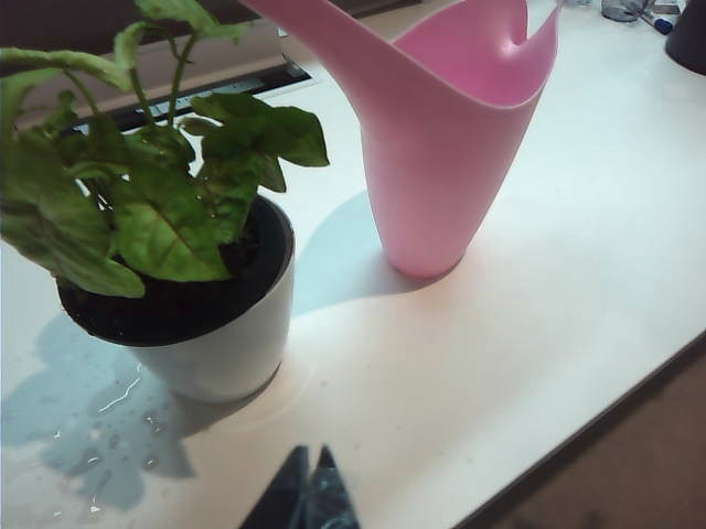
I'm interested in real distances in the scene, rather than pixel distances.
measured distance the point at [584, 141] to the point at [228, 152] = 520 millimeters
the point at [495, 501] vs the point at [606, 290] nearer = the point at [495, 501]
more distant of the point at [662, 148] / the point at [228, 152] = the point at [662, 148]
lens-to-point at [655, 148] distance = 624 millimeters
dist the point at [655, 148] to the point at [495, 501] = 494 millimeters
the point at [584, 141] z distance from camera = 631 millimeters
